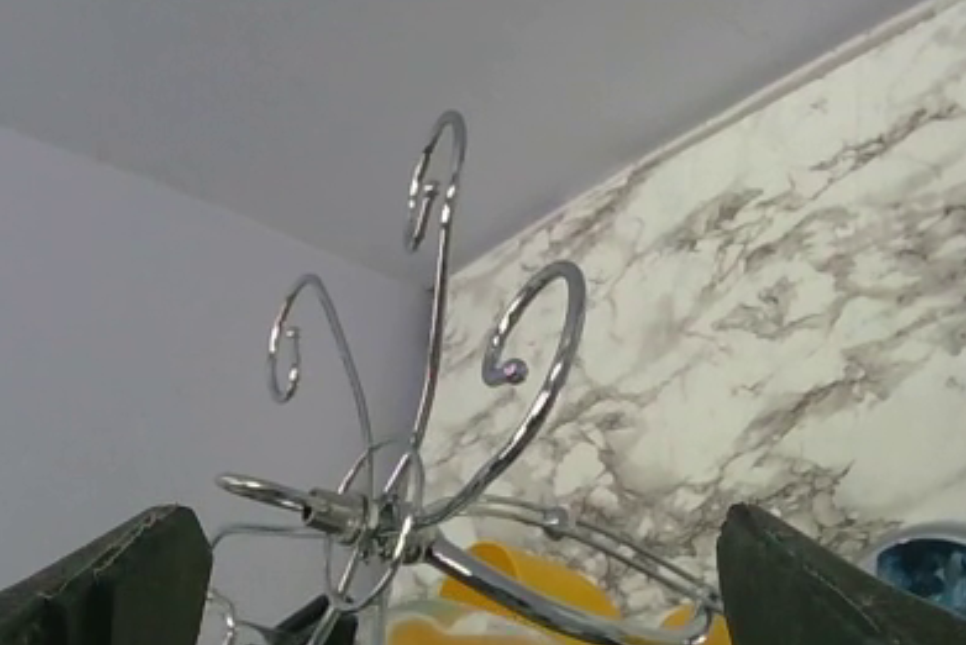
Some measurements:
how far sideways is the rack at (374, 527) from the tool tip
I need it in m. left: 0.030 meters
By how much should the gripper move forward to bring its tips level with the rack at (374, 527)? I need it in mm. 78 millimeters
